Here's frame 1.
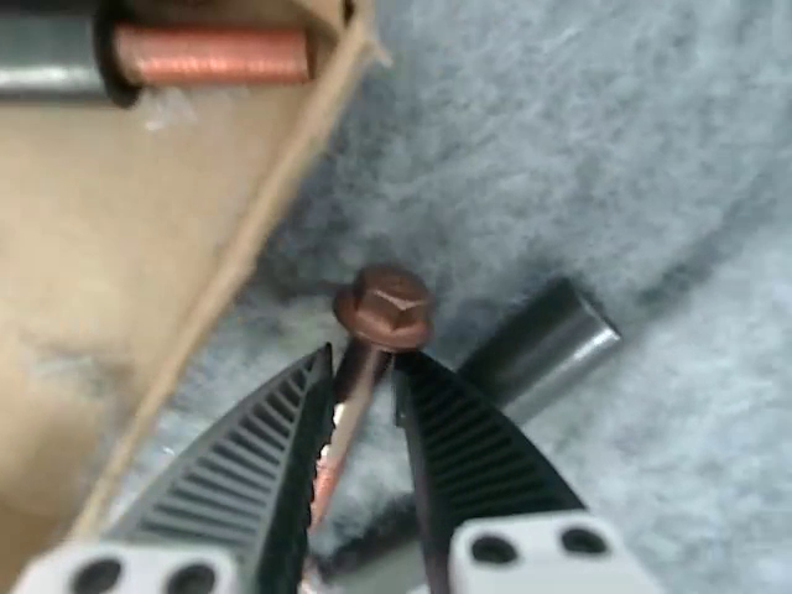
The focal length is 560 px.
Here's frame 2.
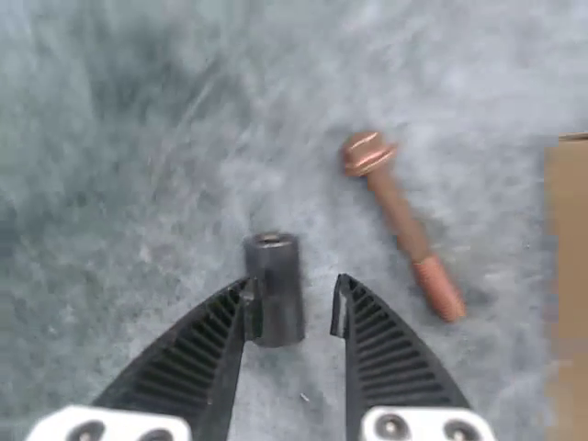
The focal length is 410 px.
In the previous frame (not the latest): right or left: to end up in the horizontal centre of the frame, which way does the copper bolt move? Right
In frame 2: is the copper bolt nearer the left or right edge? Right
